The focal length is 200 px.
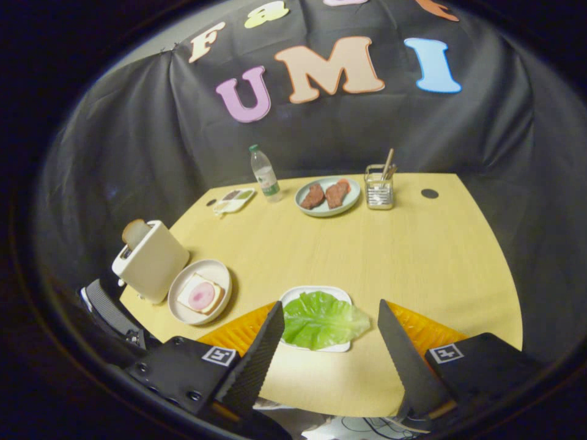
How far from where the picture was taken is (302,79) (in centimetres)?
58.5

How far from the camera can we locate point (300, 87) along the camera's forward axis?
61.5 centimetres

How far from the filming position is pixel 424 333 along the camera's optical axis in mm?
78

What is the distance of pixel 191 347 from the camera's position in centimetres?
7.1

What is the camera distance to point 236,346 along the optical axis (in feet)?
0.28

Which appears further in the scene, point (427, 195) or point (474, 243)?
point (427, 195)

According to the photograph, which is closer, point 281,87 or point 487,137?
point 487,137

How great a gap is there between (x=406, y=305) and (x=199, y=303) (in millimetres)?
442

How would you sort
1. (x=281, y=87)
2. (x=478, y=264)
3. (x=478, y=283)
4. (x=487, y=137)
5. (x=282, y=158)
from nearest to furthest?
(x=478, y=283)
(x=478, y=264)
(x=487, y=137)
(x=281, y=87)
(x=282, y=158)

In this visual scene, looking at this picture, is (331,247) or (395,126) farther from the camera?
(395,126)

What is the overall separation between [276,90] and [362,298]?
86.2 centimetres

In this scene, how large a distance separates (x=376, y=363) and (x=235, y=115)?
1.08m

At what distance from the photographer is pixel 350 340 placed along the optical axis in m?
0.26

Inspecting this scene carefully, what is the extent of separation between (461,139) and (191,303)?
3.395 ft

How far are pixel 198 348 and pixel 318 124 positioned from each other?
82.2cm

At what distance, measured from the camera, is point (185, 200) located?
3.379 feet

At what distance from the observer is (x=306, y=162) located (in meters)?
0.85

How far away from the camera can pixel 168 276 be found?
488 mm

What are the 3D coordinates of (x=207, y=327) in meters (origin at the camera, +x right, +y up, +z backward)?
(-0.210, -0.266, -0.361)

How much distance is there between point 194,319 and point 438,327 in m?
0.48

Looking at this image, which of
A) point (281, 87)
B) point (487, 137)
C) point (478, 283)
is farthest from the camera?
point (281, 87)

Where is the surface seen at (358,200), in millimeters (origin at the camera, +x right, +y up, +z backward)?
(199, 73, -602)

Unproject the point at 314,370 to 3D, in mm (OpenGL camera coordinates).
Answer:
(16, -275, -233)
